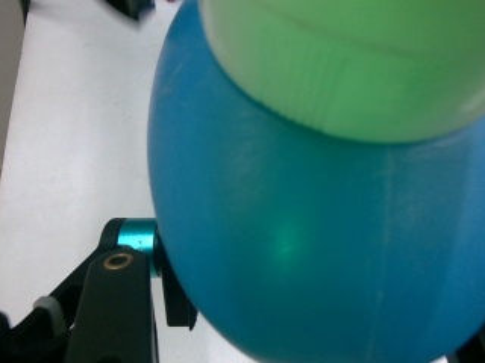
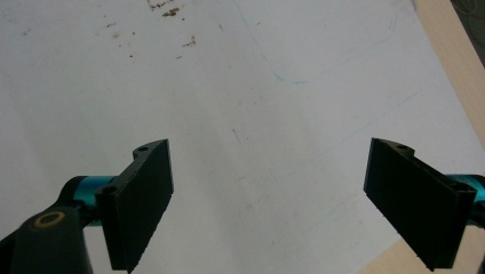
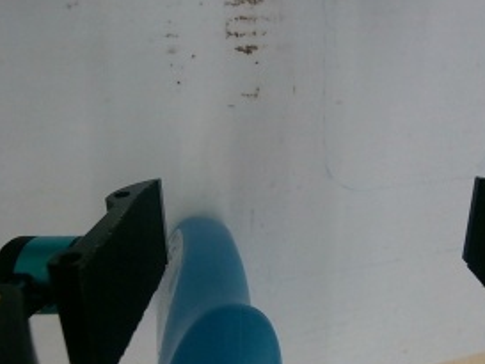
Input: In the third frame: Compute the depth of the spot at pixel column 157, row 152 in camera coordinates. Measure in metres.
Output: 0.291 m
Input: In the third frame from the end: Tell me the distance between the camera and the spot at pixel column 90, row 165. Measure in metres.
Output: 0.272 m
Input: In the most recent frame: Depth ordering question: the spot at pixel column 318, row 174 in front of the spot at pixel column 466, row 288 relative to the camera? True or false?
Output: true
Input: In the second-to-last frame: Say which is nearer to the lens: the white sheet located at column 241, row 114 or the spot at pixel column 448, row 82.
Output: the white sheet located at column 241, row 114
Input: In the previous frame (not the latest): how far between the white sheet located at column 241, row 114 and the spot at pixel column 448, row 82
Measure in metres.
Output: 0.264 m
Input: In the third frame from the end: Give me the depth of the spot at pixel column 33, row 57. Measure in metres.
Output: 0.319 m
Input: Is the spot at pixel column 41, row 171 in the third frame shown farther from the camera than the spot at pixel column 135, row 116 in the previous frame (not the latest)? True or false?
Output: true
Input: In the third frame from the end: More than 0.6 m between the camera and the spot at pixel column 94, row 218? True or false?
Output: false
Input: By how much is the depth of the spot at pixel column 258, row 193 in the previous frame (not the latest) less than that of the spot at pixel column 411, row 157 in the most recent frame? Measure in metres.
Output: 0.097 m
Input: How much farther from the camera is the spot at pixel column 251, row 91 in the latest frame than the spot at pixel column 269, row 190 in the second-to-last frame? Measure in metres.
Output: 0.055 m
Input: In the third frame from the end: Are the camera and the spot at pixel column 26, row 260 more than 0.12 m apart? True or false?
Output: true
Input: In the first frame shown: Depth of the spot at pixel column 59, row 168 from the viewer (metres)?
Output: 0.270 m
